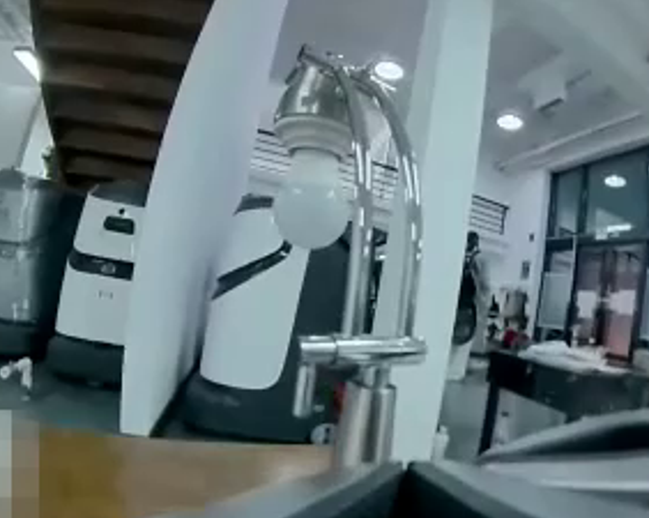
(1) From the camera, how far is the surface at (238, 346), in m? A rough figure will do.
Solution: 1.35 m
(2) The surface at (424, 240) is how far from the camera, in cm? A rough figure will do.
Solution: 103 cm
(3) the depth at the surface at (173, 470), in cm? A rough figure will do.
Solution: 39 cm
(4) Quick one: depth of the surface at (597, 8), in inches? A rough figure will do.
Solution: 52 in
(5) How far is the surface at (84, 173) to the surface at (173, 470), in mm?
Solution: 2994 mm
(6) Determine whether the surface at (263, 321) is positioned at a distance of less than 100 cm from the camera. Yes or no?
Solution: No
